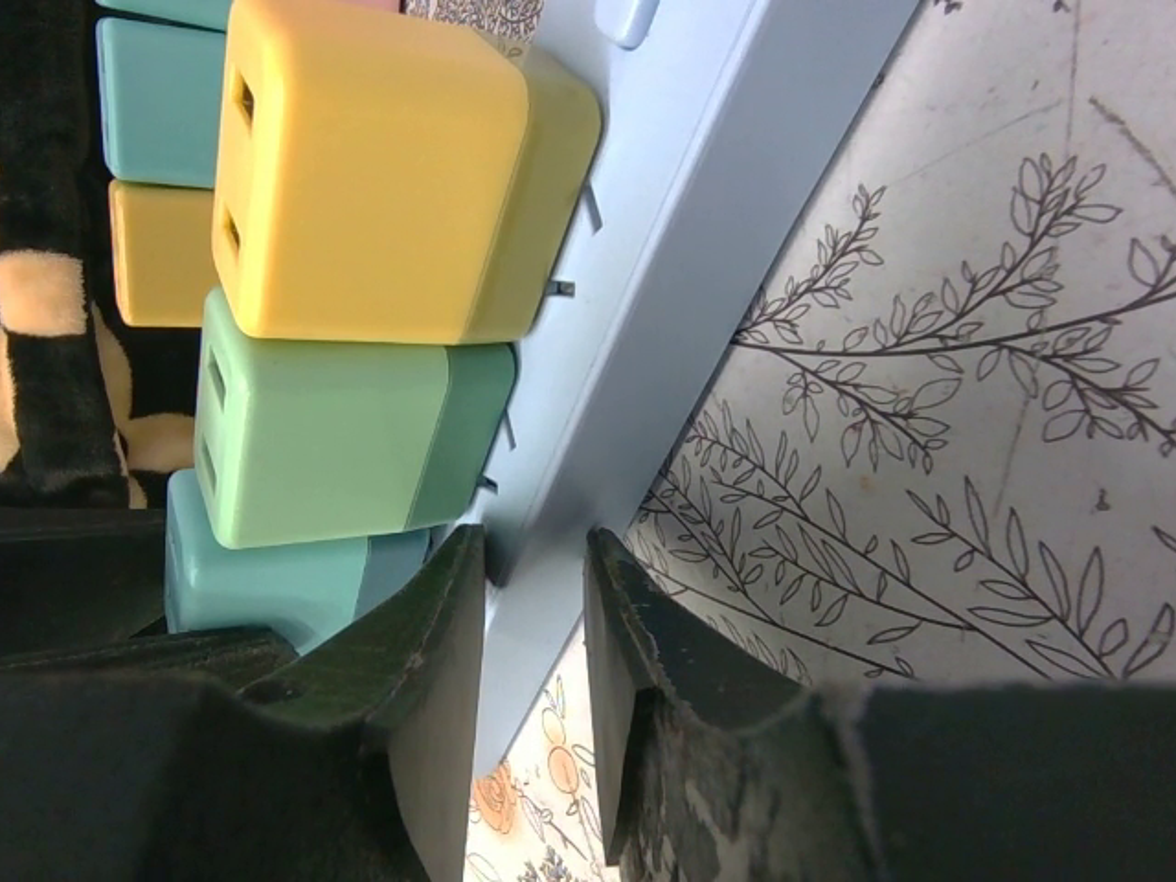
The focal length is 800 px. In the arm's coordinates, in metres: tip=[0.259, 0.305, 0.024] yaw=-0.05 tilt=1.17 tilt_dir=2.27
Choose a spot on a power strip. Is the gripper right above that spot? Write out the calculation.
Power strip: at (735, 90)
Going straight down, the gripper lands at: (536, 547)
Offset right in the image ≈ 0.053 m
Offset up in the image ≈ 0.068 m
Image right, in the arm's axes = (cos(yaw), sin(yaw)) = (cos(-0.05), sin(-0.05)) = (0.999, -0.050)
Image up, in the arm's axes = (-sin(yaw), cos(yaw)) = (0.050, 0.999)
Move = offset right × image right + offset up × image up = 0.053 × (0.999, -0.050) + 0.068 × (0.050, 0.999) = (0.056, 0.065) m
New position = tip + move = (0.259, 0.305) + (0.056, 0.065) = (0.315, 0.370) m
Length of the move = √(0.056² + 0.065²) = 0.086 m
Lined up (within 0.02 m)? 0.086 ≥ 0.02, so no
